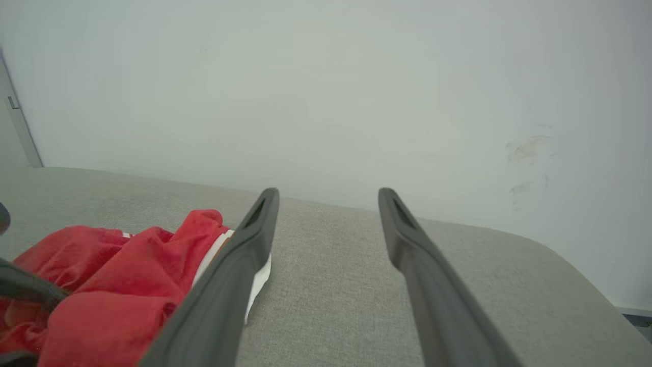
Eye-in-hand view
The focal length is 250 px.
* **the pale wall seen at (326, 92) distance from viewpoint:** 21.6 inches
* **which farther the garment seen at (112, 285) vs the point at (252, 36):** the point at (252, 36)
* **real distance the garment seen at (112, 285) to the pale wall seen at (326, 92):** 19.3 inches
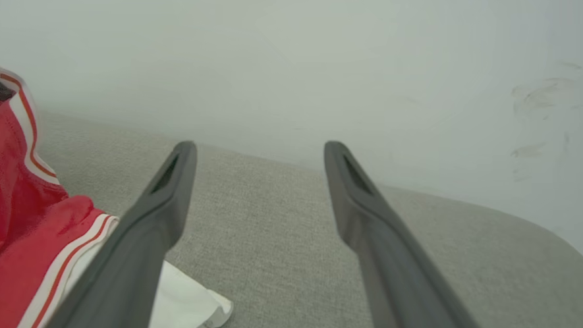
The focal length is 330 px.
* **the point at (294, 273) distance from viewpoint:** 10.4 inches
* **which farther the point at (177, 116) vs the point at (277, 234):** the point at (177, 116)
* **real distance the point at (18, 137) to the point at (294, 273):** 9.3 inches
